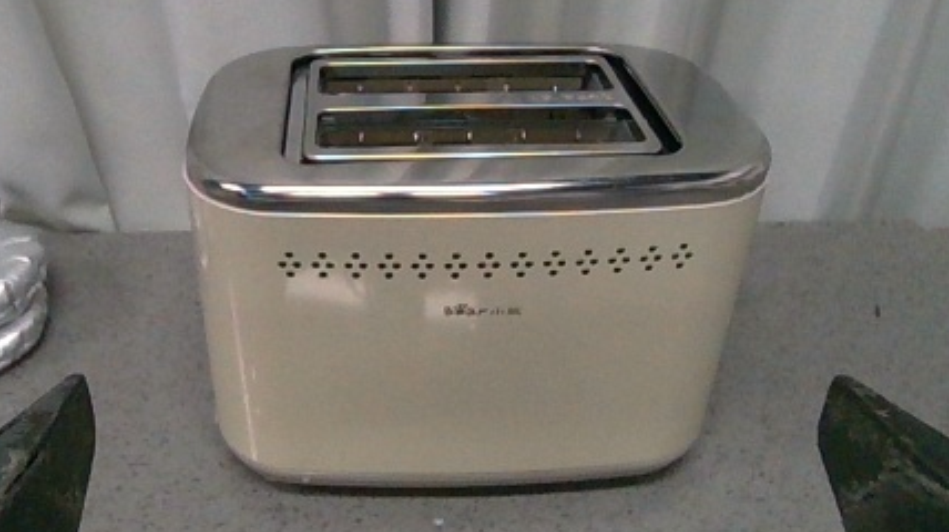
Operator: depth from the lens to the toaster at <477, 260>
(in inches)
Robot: 13.9in
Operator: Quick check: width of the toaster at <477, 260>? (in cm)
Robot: 23.3cm
